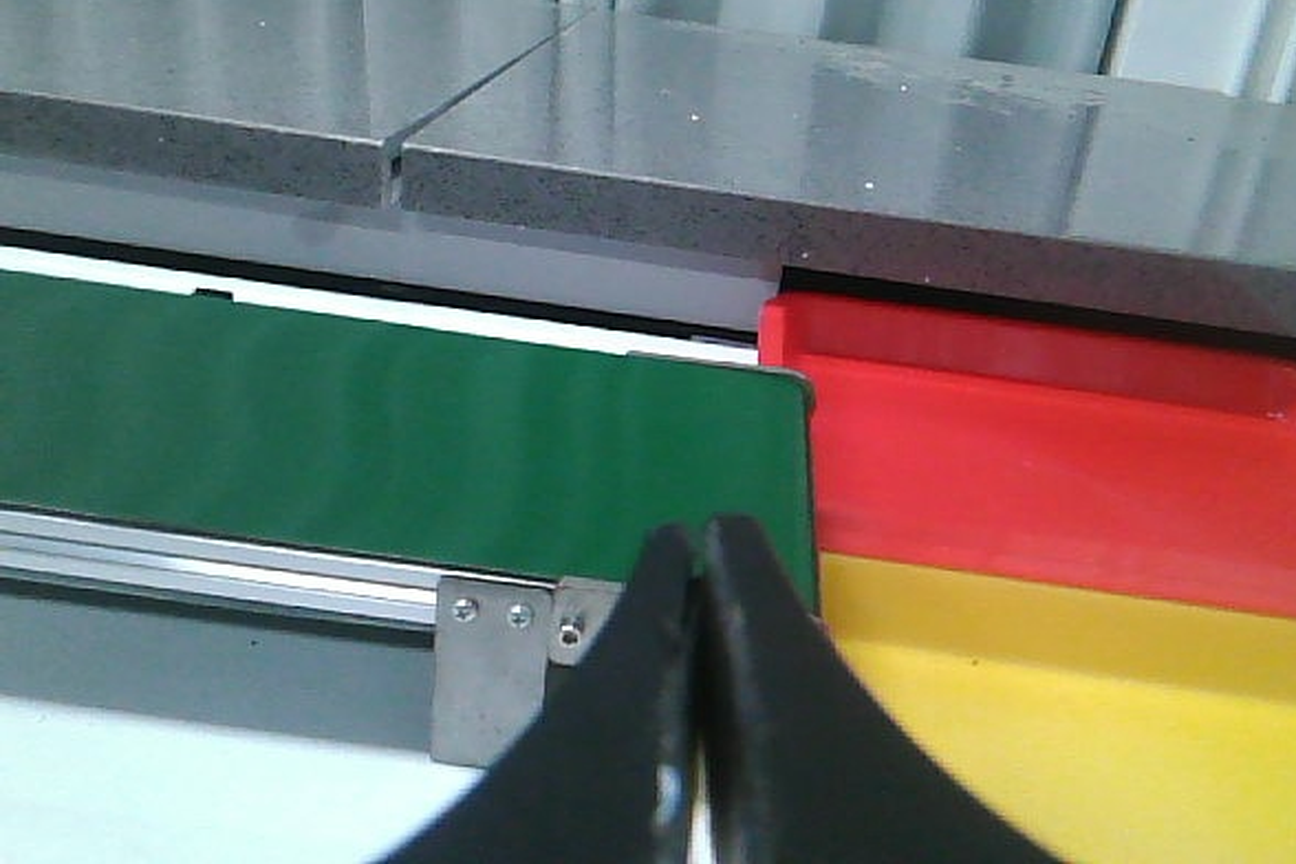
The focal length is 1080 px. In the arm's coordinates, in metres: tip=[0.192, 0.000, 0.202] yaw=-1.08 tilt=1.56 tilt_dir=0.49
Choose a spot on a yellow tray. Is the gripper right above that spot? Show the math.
Yellow tray: pixel (1138, 730)
Spot straight below the gripper: below the picture
Error right in the picture ≈ 0.162 m
Error up in the picture ≈ 0.204 m
Picture right, in the arm's axes = (cos(yaw), sin(yaw)) = (cos(-1.08), sin(-1.08)) = (0.471, -0.882)
Picture up, in the arm's axes = (-sin(yaw), cos(yaw)) = (0.882, 0.471)
Move = error right × picture right + error up × picture up = 0.162 × (0.471, -0.882) + 0.204 × (0.882, 0.471) = (0.256, -0.047) m
New position = tip + move = (0.192, 0.000) + (0.256, -0.047) = (0.448, -0.047) m
Length of the move = √(0.256² + (-0.047)²) = 0.260 m
Lined up (within 0.02 m)? 0.260 ≥ 0.02, so no
